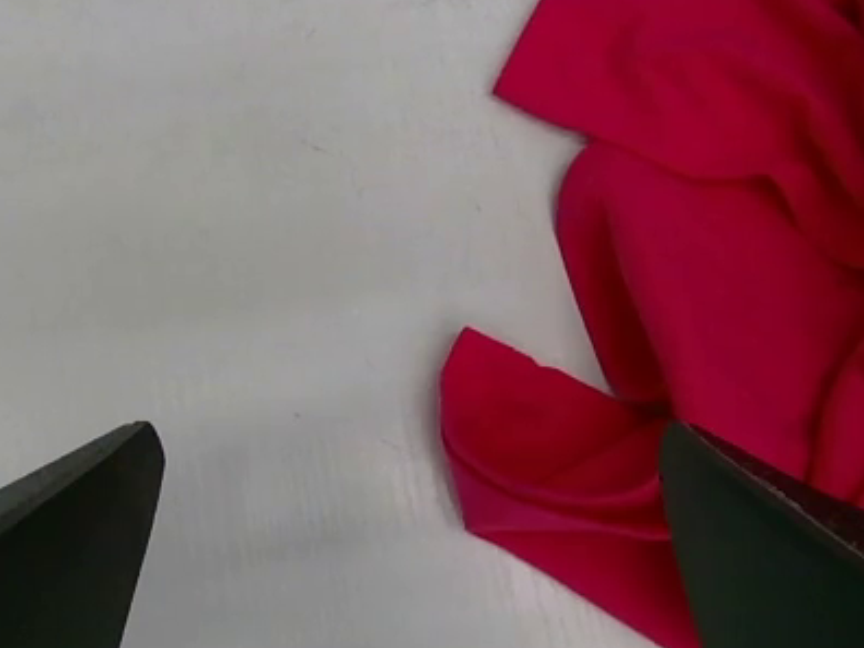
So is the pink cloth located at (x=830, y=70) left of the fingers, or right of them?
right
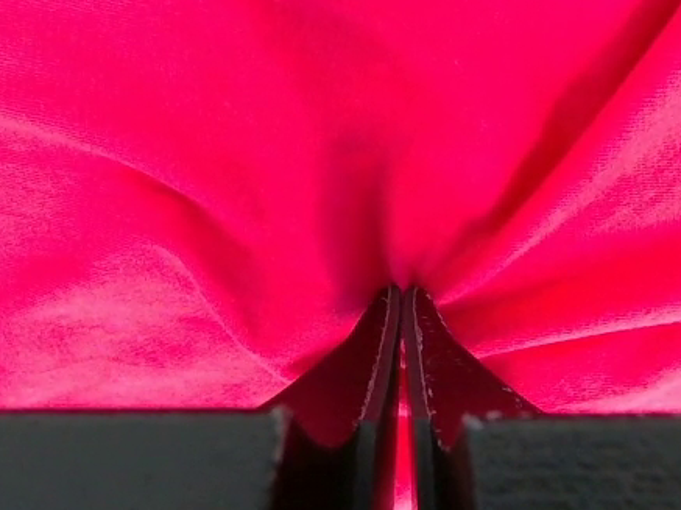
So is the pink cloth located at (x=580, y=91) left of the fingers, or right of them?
right
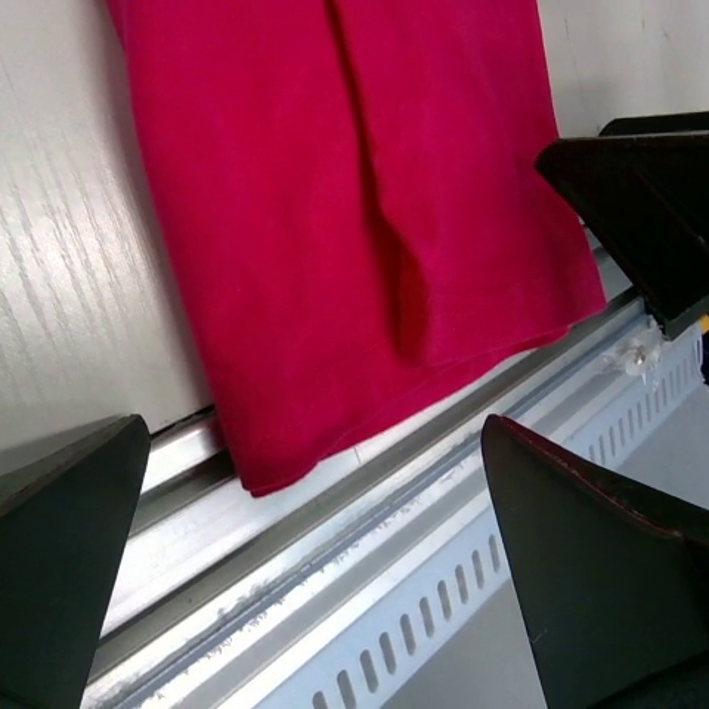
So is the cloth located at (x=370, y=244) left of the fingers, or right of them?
right
